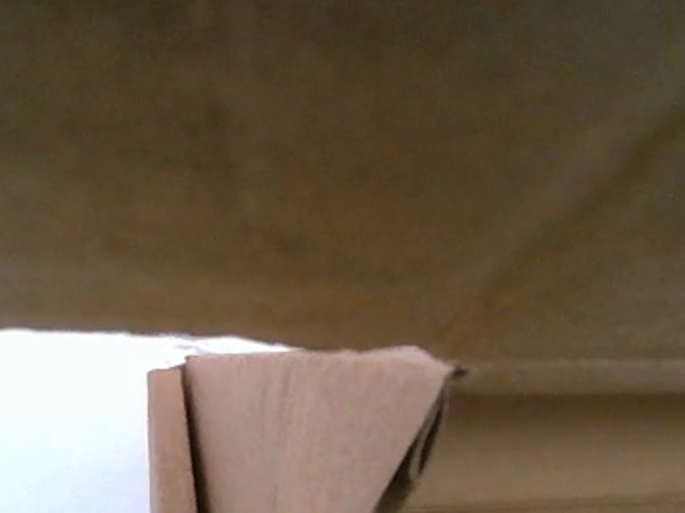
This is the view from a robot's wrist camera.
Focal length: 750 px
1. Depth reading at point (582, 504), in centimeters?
23.5
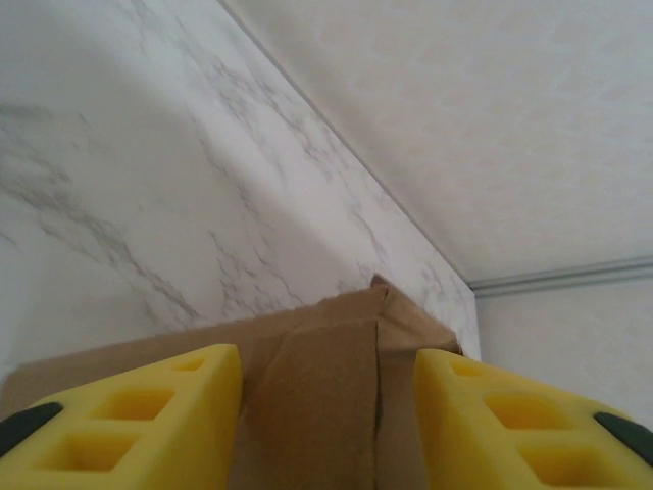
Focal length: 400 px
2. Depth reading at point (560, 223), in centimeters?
63.5
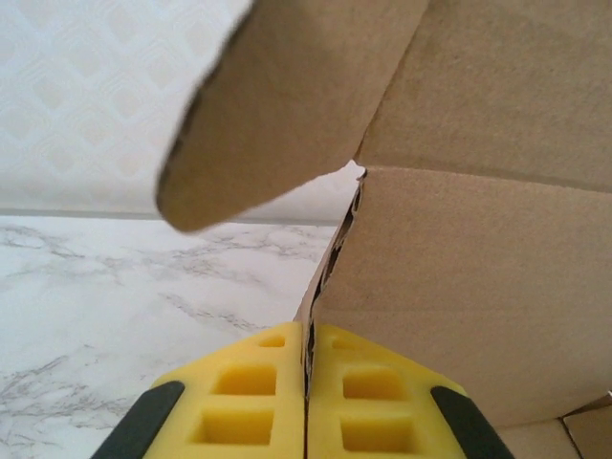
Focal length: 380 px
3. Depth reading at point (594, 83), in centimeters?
8.5
